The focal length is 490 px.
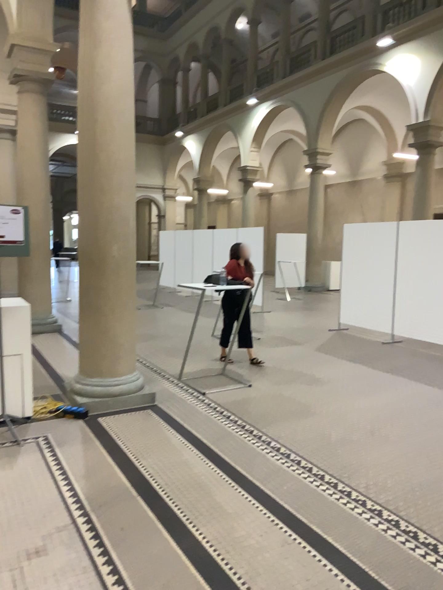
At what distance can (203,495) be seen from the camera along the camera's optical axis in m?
3.02

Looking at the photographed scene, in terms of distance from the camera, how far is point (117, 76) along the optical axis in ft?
14.2

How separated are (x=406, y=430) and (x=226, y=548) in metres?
2.24

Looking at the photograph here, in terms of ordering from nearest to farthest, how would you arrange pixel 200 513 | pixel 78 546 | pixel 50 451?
1. pixel 78 546
2. pixel 200 513
3. pixel 50 451

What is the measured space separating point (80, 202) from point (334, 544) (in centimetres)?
339

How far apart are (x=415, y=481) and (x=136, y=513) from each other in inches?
71.0

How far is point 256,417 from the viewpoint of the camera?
440 cm

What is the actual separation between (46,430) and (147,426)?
810mm

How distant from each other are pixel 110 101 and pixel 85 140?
41cm

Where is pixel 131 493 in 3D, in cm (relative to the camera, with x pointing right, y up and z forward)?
(-55, -126, 302)

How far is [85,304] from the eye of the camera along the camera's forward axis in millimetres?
4566

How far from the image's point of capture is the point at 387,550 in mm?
2490

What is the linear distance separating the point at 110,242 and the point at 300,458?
8.08 ft

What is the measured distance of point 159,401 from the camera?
4727 millimetres

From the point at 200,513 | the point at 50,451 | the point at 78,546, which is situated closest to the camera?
the point at 78,546

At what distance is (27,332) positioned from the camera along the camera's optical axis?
163 inches

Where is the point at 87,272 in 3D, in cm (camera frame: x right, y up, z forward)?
(-122, 15, 451)

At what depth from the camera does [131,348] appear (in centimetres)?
470

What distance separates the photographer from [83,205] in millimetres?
4449

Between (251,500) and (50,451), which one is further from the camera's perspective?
(50,451)

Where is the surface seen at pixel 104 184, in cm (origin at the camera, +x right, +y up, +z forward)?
(-105, 94, 443)

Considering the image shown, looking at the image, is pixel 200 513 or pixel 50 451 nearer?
pixel 200 513
